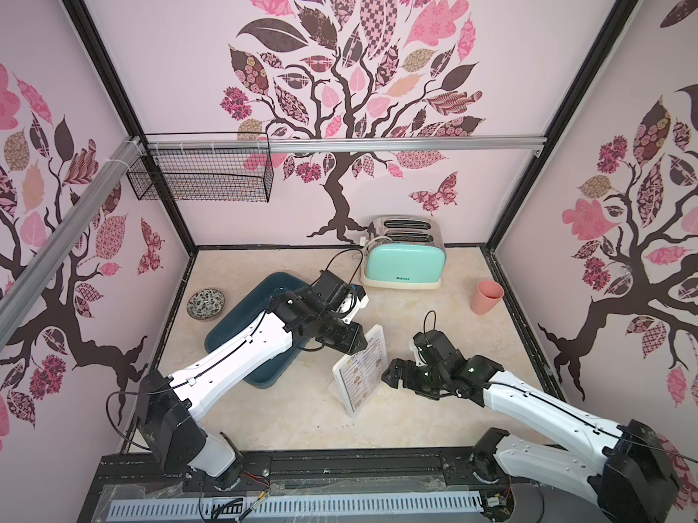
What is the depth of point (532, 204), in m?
1.071
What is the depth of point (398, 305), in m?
1.067
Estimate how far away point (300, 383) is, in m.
0.898
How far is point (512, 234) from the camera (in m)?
1.179
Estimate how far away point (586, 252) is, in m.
0.831
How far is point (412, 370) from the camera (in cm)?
73.7
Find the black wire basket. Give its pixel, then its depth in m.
(179, 167), 0.964 m
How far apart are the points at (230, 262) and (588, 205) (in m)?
1.125
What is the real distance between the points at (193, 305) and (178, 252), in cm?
29.0
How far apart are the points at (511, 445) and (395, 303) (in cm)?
52.2
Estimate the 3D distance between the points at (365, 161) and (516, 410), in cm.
80.3
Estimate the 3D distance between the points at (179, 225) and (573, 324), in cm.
127.8
